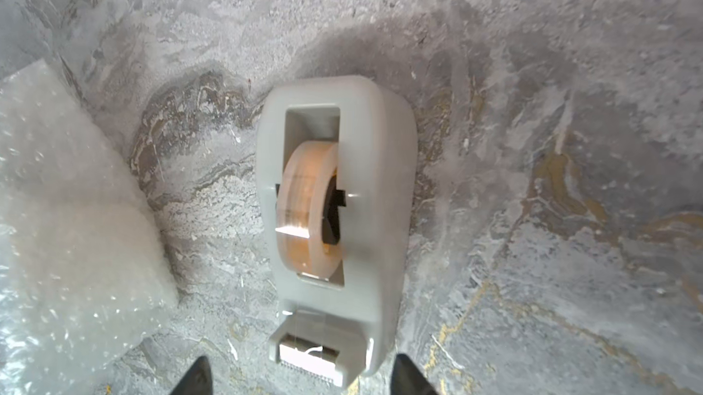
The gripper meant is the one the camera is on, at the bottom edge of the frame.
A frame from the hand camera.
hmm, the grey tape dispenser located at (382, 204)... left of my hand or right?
right
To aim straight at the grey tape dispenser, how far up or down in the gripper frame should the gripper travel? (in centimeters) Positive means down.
-3.1
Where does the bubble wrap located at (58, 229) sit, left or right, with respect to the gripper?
left
